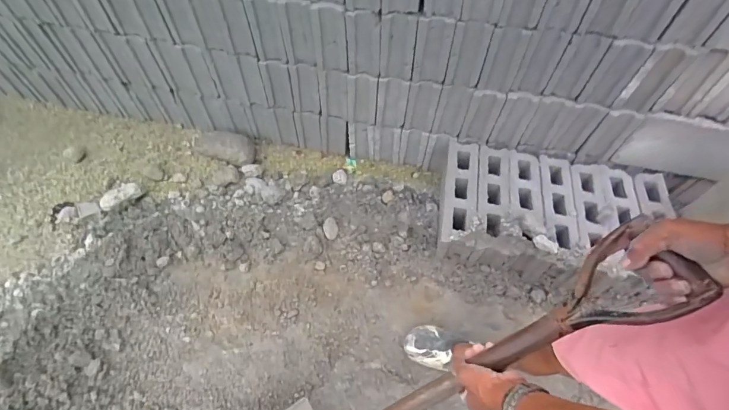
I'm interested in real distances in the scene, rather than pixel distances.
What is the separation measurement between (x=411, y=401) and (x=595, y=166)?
3.511 feet

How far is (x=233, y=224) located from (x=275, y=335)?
0.40 m

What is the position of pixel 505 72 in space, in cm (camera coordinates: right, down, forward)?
(41.7, -39.1, 111.9)

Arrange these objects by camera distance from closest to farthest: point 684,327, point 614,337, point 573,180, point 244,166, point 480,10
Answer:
point 684,327 < point 614,337 < point 480,10 < point 573,180 < point 244,166

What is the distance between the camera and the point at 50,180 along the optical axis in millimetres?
1465

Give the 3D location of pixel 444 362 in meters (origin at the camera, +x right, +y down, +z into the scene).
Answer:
(0.223, 0.441, 1.057)

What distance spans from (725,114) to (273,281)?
142.9 centimetres

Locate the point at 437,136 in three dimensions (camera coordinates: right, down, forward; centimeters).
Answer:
(26.2, -24.5, 136.1)

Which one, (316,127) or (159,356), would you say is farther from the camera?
(316,127)

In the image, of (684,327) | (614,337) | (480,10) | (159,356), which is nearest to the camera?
(684,327)

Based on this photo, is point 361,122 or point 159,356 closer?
point 159,356

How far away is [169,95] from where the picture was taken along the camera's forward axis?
4.833ft

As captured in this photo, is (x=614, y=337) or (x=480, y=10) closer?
(x=614, y=337)

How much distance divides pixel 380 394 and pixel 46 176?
1505 millimetres

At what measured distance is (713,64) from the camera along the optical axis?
3.217 feet

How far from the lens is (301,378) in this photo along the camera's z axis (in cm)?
107.5

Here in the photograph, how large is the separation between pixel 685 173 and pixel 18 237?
2289 mm

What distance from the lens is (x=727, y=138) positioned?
1.13 metres

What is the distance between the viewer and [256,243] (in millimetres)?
1294

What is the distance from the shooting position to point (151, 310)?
1178mm

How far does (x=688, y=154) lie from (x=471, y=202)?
2.327ft

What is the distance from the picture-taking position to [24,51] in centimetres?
148.0

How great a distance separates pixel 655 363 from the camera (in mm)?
514
